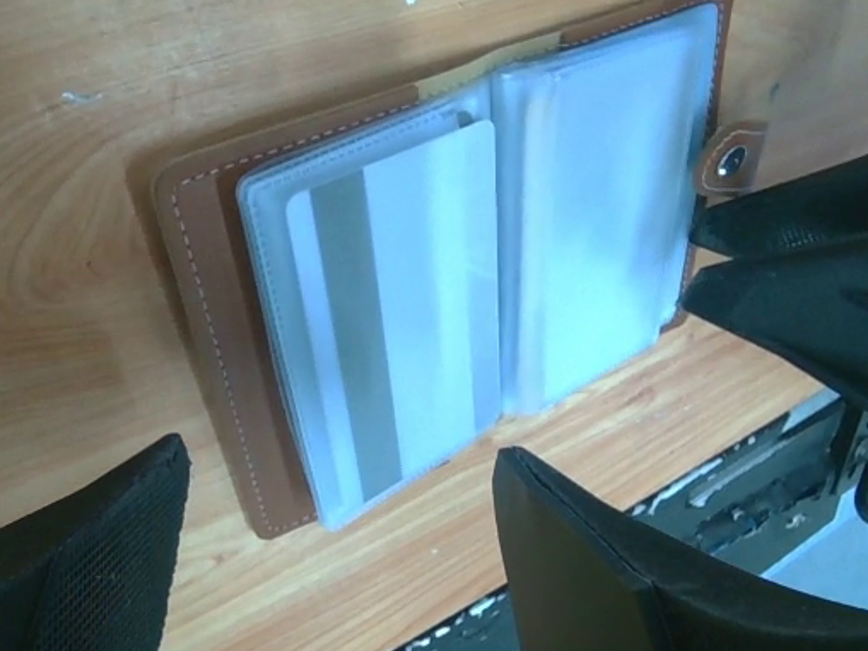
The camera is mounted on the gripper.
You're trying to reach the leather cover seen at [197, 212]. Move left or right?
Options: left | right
left
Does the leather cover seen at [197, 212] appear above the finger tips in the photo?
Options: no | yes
yes
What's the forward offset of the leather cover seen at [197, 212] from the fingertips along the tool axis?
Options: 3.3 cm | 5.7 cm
3.3 cm
